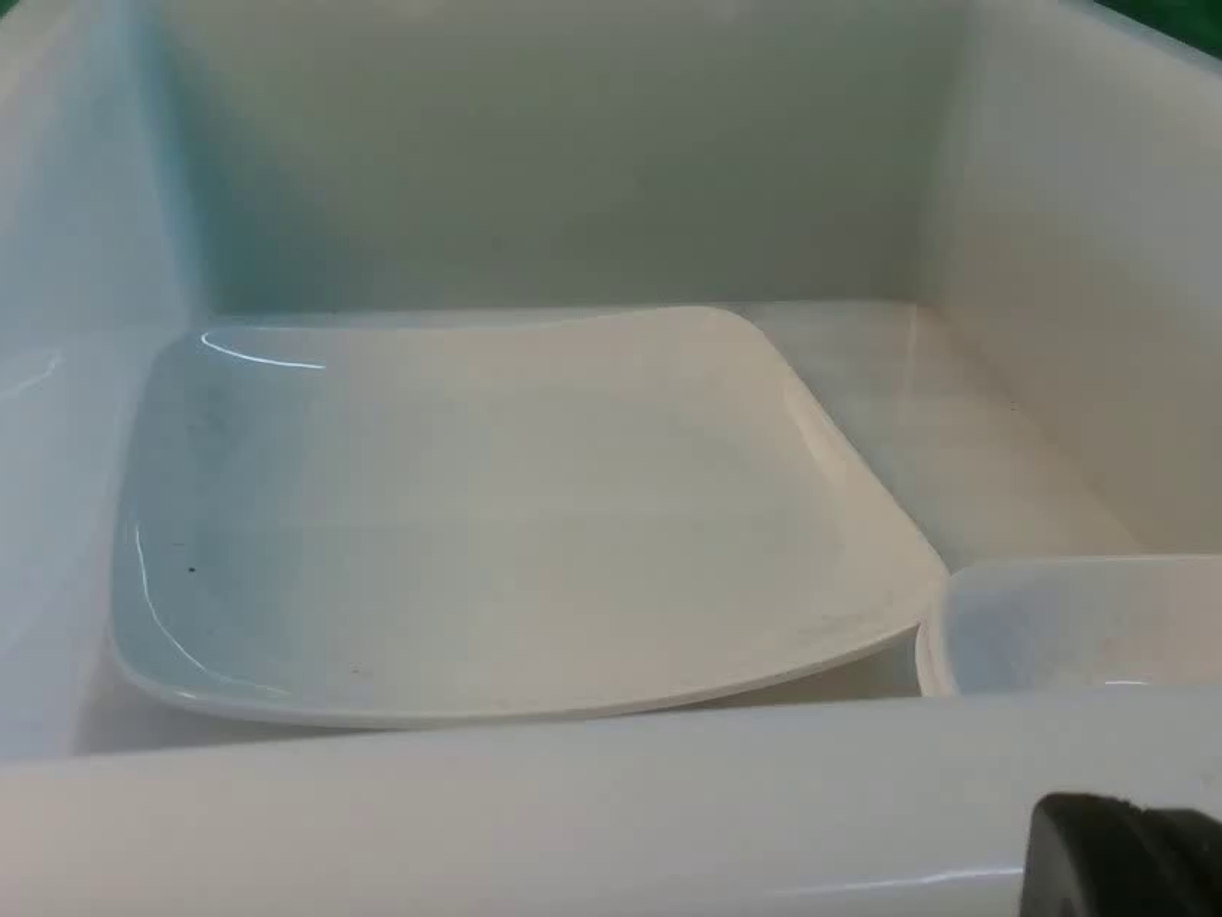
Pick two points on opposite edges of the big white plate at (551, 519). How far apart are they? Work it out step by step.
Real size ≈ 24.6 cm
Opposite edges: (119, 533), (895, 503)
Apparent size = sqrt((895 - 119)^2 + (533 - 503)^2) = 777 px
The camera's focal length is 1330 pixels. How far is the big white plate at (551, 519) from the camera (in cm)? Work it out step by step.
Depth = focal length * real size / apparent size = 1330 * 24.6 / 777 = 42.1 cm
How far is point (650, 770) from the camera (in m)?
0.137
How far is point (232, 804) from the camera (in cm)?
13.3
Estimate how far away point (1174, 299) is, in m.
0.438
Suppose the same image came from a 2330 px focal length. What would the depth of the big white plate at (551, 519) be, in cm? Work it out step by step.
Depth = focal length * real size / apparent size = 2330 * 24.6 / 777 = 73.8 cm
